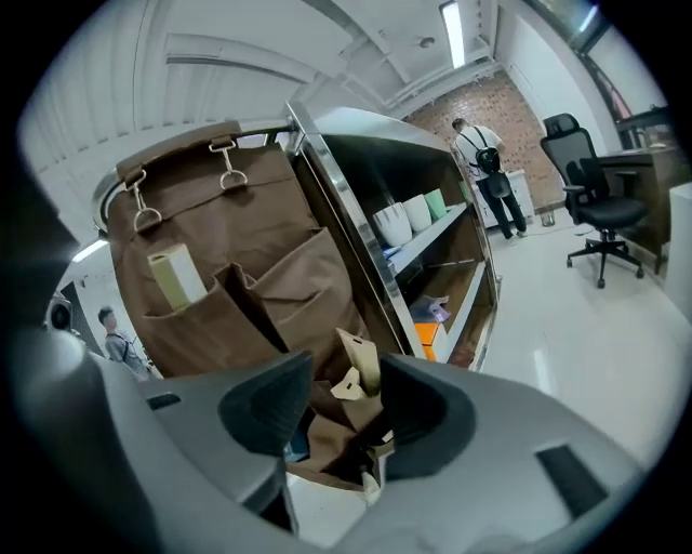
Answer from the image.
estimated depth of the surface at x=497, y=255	134 cm.
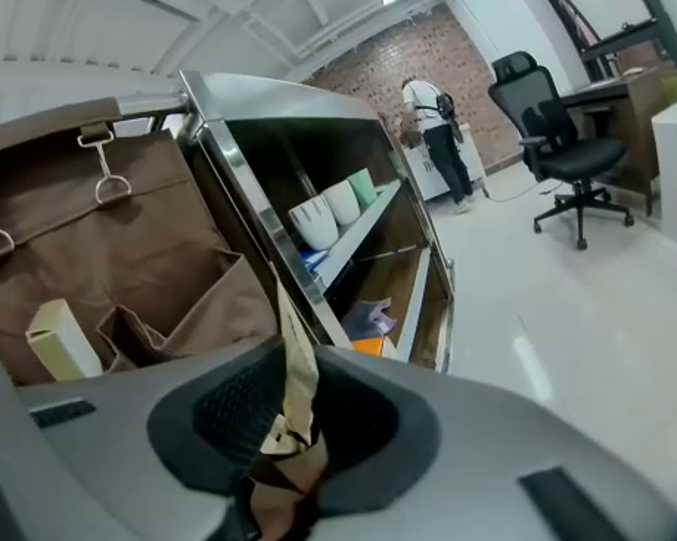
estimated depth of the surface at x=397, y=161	78 cm.
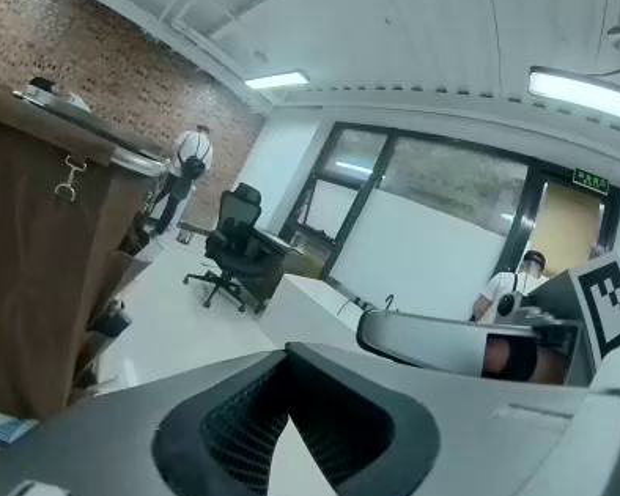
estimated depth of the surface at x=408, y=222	249 cm.
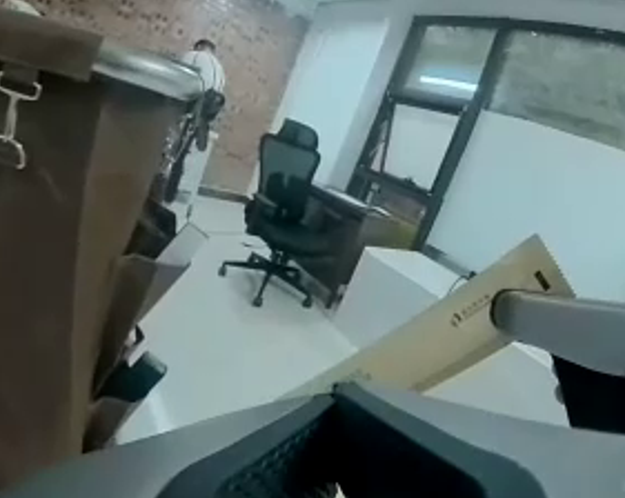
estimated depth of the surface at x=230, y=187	390 cm.
